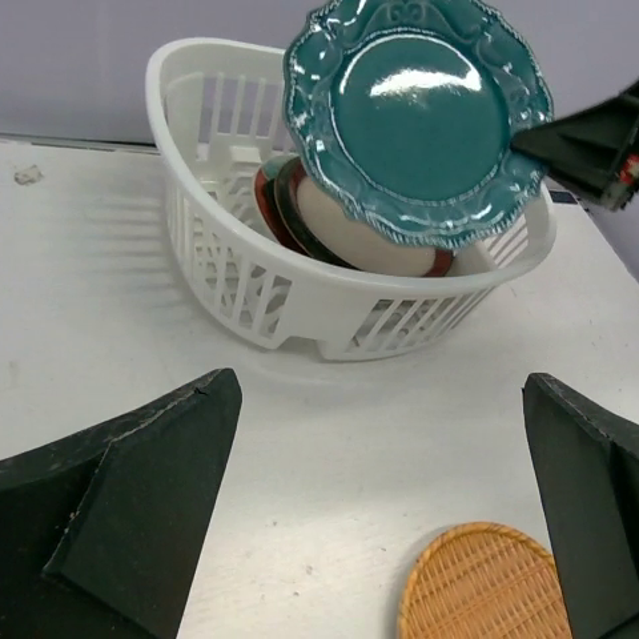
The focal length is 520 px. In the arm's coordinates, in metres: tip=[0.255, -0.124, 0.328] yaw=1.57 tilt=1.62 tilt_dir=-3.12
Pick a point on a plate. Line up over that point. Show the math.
Plate: at (412, 93)
Where the gripper would land: (220, 622)
Gap right in the picture ≈ 0.032 m
Gap up in the picture ≈ 0.301 m
Picture right, in the arm's axes = (cos(yaw), sin(yaw)) = (cos(1.57), sin(1.57)) = (0.001, 1.000)
Picture up, in the arm's axes = (-sin(yaw), cos(yaw)) = (-1.000, 0.001)
Move = gap right * picture right + gap up * picture up = 0.032 * (0.001, 1.000) + 0.301 * (-1.000, 0.001) = (-0.301, 0.032) m
New position = tip + move = (0.255, -0.124) + (-0.301, 0.032) = (-0.046, -0.092) m
Length of the move = sqrt((-0.301)^2 + 0.032^2) = 0.303 m
Lined up to begin with (within 0.02 m)? 0.303 >= 0.02, so no
